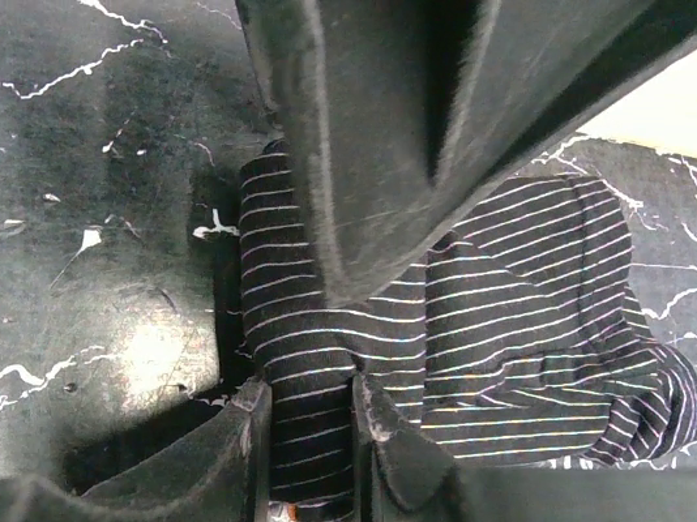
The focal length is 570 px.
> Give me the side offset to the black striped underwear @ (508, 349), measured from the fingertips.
Right: 0.063 m
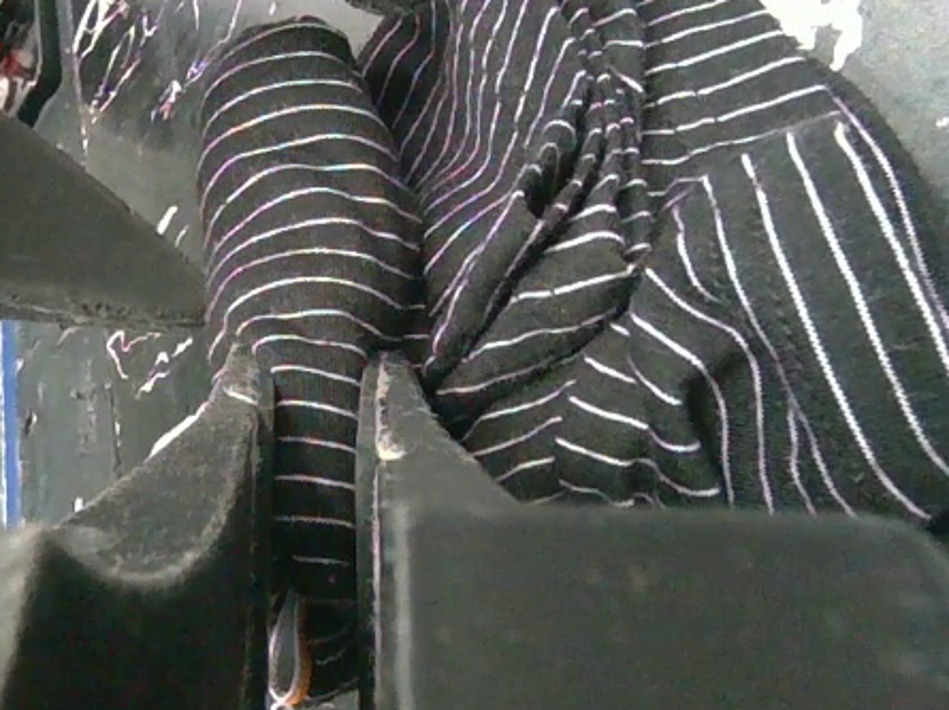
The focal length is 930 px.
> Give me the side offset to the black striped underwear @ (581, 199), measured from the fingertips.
Right: 0.034 m
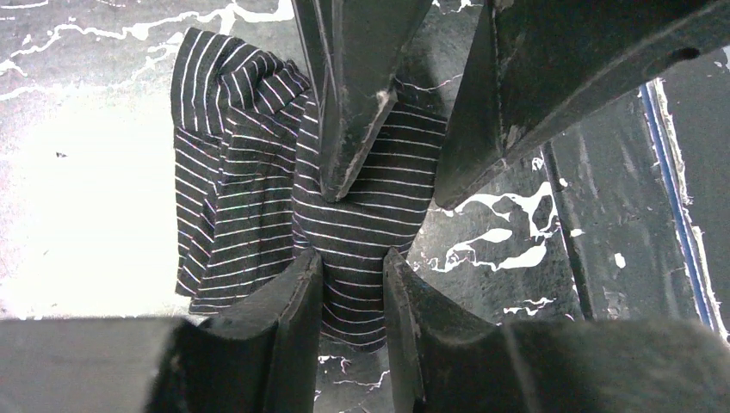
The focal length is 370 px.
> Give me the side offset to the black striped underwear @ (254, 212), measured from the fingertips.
Left: 0.040 m
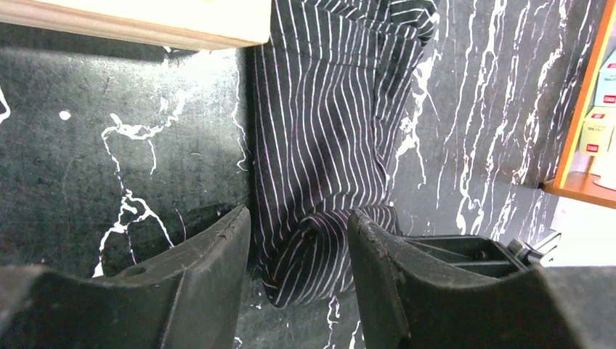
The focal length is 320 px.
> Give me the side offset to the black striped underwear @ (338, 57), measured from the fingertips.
Right: 0.021 m
